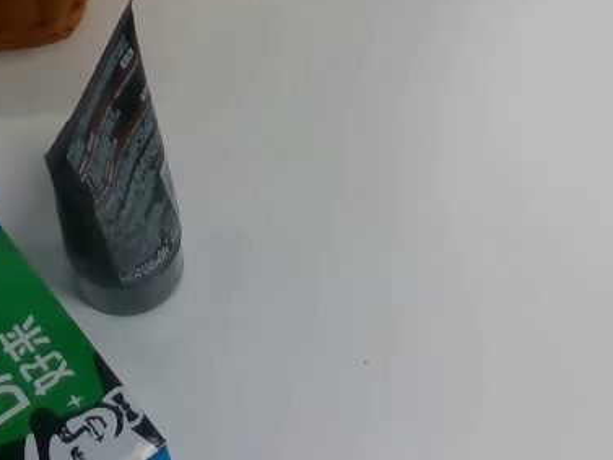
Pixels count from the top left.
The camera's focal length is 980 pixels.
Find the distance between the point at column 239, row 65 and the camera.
49.4 cm

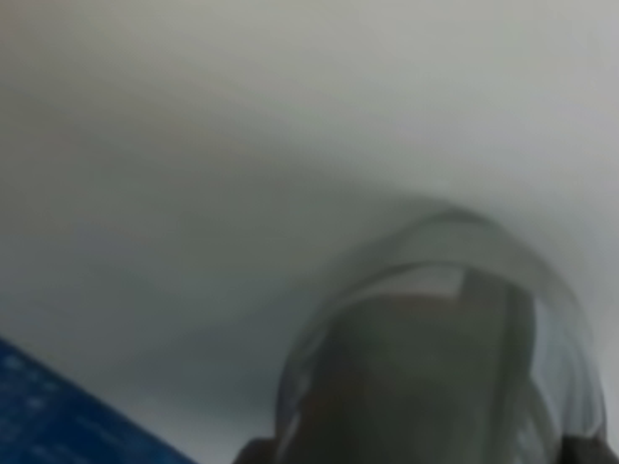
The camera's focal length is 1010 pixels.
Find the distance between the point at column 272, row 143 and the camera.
17.1 cm

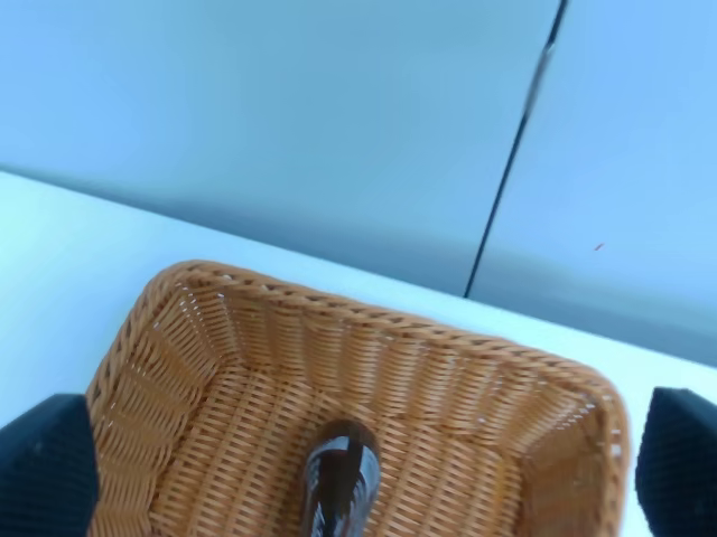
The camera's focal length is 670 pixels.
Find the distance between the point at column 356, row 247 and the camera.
53.0 cm

